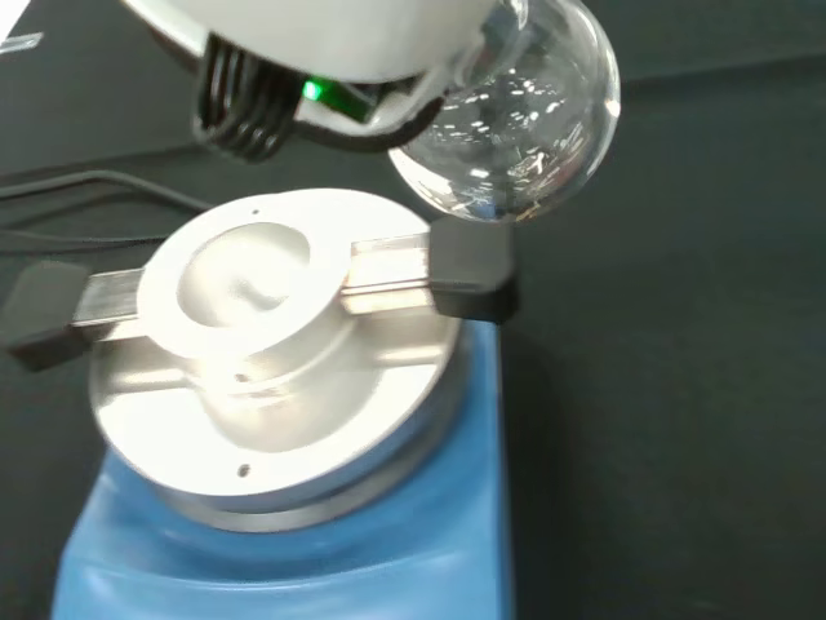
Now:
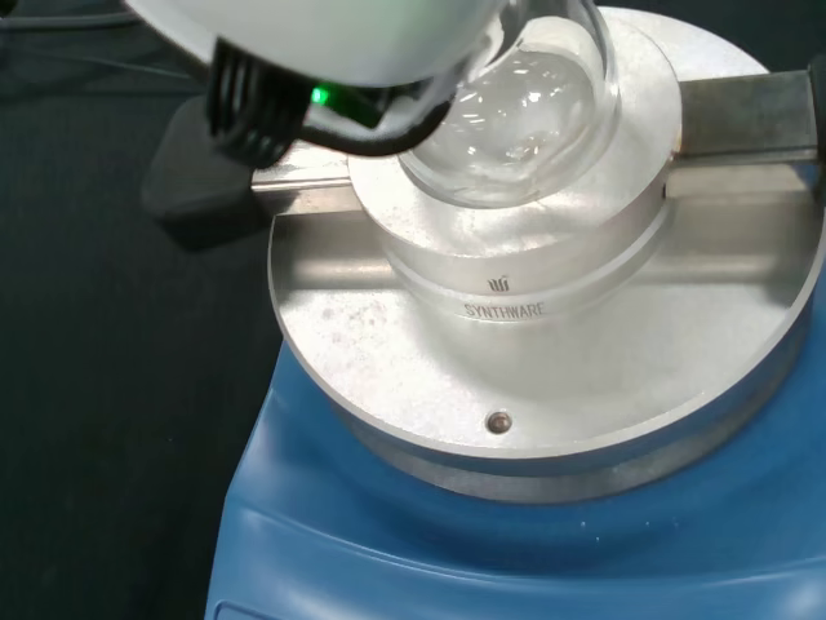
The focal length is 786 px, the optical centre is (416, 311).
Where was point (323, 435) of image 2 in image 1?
[139, 503]
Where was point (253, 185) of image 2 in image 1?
[74, 322]
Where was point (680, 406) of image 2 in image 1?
[359, 447]
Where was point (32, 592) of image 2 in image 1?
out of view
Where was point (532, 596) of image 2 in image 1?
[275, 593]
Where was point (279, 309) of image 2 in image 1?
[97, 409]
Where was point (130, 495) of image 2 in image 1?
[1, 579]
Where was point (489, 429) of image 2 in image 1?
[238, 476]
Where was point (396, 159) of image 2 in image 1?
[173, 298]
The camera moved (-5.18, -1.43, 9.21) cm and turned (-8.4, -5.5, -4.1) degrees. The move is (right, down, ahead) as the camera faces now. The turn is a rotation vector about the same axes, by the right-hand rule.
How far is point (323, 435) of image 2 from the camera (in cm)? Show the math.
Match in image 1: (139, 503)
Lens distortion: small
Without the rotation = (139, 503) rotated by (8.4, 5.5, 4.1) degrees = (218, 364)
Parallax in x = 218 - 323 = -105 px
Pixels from centre = 218 - 416 = -198 px
Depth = (focal length * move right - pixels from centre * move ahead) / parallax = (786 * (-5.18) - (-198) * 9.21) / (-105) = (-4071.48 - (-1823.58)) / (-105) = -2247.9 / (-105) = 21.4 cm
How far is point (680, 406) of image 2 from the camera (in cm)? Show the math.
Match in image 1: (359, 447)
Lens distortion: small
Without the rotation = (359, 447) rotated by (8.4, 5.5, 4.1) degrees = (430, 329)
Parallax in x = 430 - 680 = -250 px
Pixels from centre = 430 - 416 = 14 px
Depth = (focal length * move right - pixels from centre * move ahead) / parallax = (786 * (-5.18) - 14 * 9.21) / (-250) = (-4071.48 - 128.94) / (-250) = -4200.42 / (-250) = 16.8 cm
